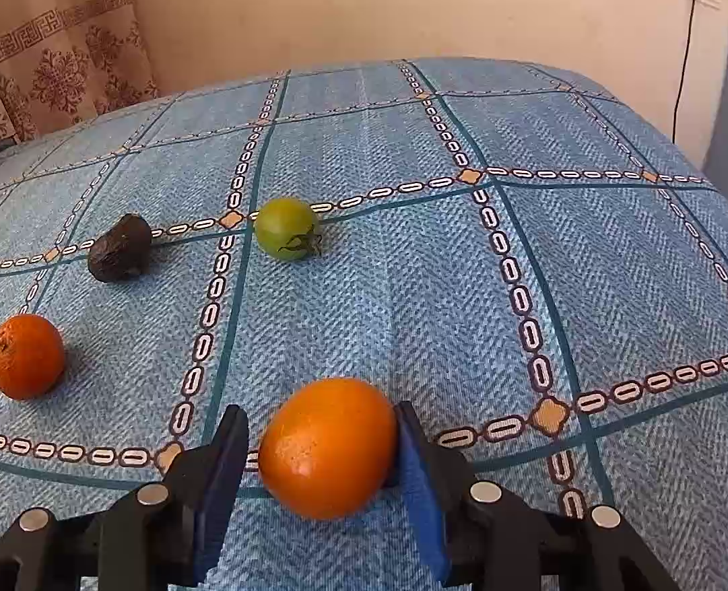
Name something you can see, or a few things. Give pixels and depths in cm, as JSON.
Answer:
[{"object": "blue patterned bed cover", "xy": [557, 296], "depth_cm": 15.0}, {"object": "dark wrinkled fruit", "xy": [120, 256], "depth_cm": 17.0}, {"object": "green fruit", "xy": [287, 229], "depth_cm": 16.9}]

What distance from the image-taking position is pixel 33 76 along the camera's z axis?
49.8 centimetres

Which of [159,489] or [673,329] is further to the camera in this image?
[673,329]

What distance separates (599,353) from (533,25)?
102.2 centimetres

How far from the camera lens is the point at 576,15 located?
76.9cm

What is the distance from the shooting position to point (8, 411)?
13.0 centimetres

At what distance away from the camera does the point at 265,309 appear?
0.540 feet

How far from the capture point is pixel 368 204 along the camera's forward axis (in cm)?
20.2

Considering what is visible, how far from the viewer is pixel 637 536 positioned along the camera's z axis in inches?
2.29

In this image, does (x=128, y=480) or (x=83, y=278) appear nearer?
(x=128, y=480)

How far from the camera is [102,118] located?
1.281 feet

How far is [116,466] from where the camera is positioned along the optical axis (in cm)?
11.9

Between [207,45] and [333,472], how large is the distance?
1073 millimetres

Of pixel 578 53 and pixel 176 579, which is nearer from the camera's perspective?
pixel 176 579

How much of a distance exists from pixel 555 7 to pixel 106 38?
1101 millimetres

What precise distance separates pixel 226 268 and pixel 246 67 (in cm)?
93.7

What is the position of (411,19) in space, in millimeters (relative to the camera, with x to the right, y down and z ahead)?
(129, -651, 823)

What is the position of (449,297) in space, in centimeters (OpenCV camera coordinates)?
(3.3, 0.1, 15.9)
